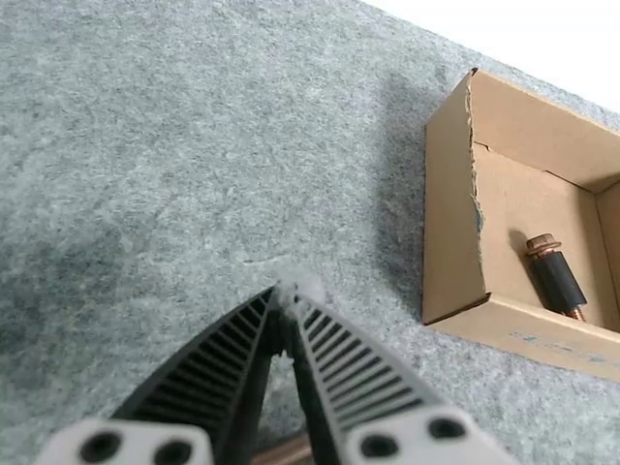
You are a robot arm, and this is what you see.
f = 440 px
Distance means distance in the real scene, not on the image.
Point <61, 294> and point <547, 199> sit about 12 inches from each other.
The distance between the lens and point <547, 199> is 12 inches.
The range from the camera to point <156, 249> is 8 inches.
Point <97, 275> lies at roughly 7 inches from the camera.
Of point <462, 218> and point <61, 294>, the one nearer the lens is point <61, 294>.
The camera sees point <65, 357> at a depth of 7 inches.
